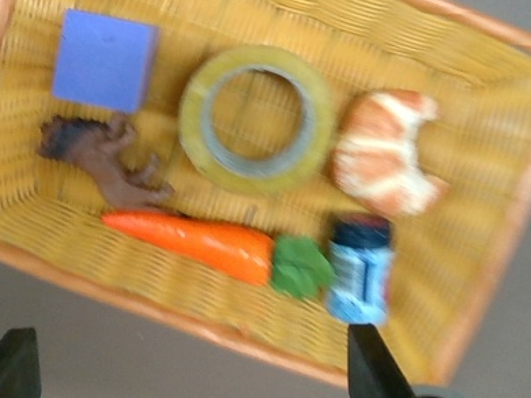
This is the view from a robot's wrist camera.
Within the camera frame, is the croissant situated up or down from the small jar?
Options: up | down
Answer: up
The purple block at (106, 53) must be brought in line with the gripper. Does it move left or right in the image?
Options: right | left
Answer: right
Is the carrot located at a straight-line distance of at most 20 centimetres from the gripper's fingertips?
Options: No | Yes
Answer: No
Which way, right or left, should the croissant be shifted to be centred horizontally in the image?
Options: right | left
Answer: left
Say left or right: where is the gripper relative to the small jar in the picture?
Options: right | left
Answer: left
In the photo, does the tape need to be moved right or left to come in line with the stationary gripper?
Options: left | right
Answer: left
